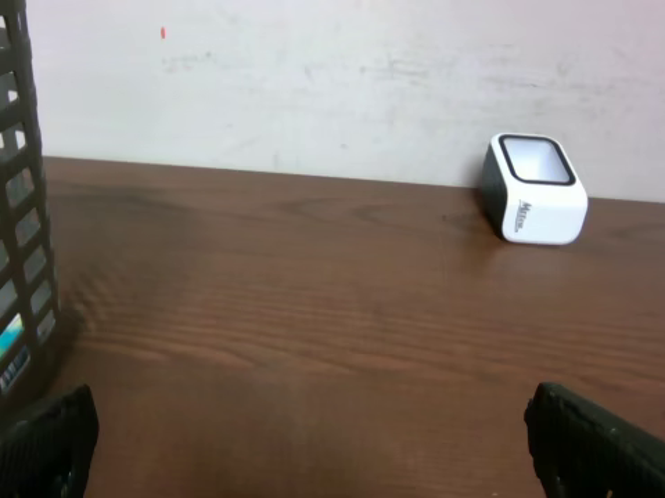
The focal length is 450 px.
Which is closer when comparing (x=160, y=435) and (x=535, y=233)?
(x=160, y=435)

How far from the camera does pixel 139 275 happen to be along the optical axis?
0.391 meters

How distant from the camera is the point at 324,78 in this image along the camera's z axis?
1.760 feet

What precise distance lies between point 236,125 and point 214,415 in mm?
390

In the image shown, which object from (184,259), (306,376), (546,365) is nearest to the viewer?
(306,376)

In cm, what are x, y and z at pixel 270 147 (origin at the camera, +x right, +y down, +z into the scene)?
(-8.1, -13.2, 58.1)

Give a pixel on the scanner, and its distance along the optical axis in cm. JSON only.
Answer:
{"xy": [535, 187], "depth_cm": 47.1}

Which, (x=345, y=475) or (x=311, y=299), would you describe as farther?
(x=311, y=299)

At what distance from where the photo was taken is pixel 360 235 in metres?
0.483

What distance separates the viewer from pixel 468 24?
51.0cm

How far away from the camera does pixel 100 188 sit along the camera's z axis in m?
0.522

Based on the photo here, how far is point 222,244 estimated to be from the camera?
0.446 metres

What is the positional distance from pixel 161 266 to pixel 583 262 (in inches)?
16.72

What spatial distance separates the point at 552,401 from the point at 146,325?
316mm

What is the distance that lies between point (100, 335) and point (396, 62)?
42.8 centimetres

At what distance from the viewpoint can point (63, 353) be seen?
1.011 ft

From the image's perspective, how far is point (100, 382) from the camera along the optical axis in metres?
0.291

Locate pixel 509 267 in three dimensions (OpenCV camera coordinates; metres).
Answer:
(0.174, 0.019, 0.456)
